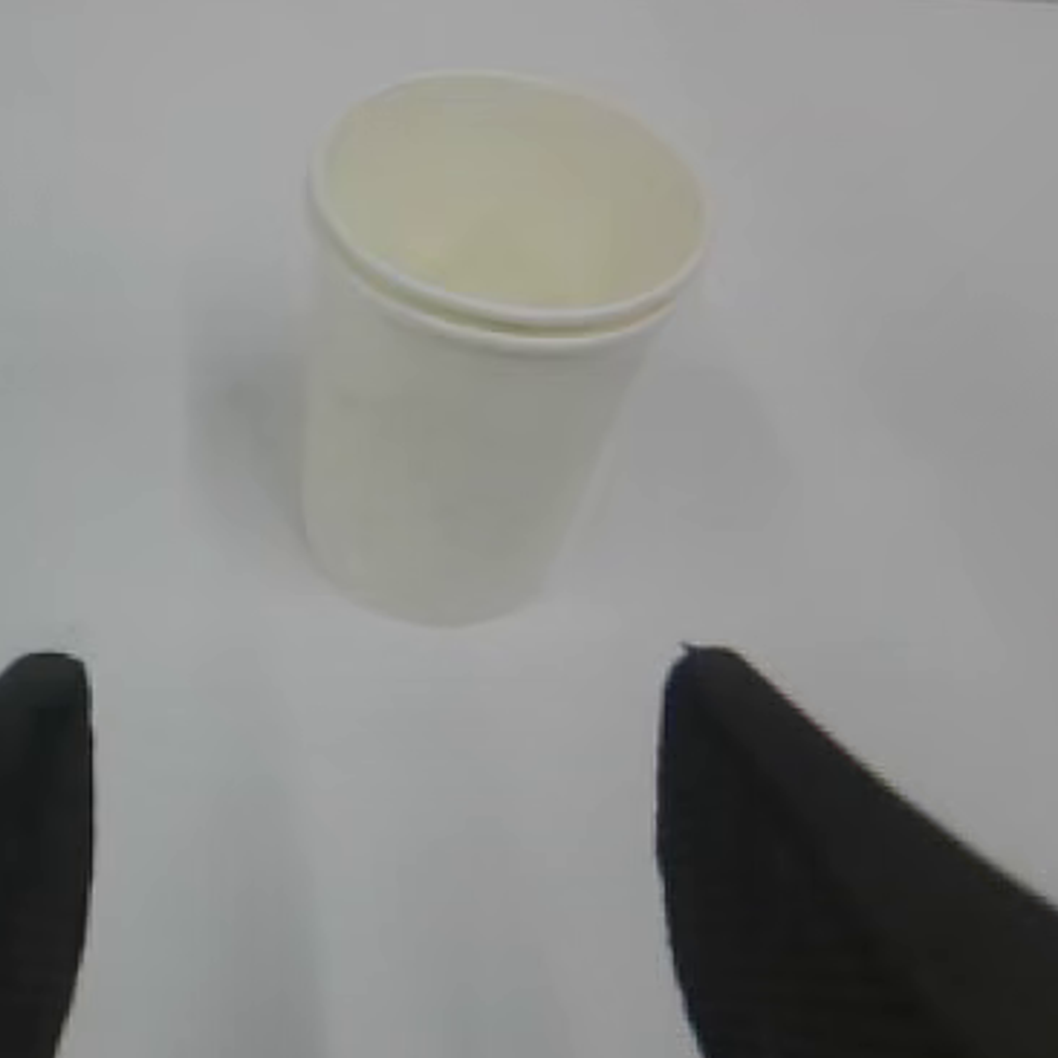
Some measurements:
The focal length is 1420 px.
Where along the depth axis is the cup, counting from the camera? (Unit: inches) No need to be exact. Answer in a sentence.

The z-distance from the camera to the cup is 11 in.

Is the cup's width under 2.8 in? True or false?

true

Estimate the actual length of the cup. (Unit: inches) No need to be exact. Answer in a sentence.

The actual length of the cup is close to 4 in.

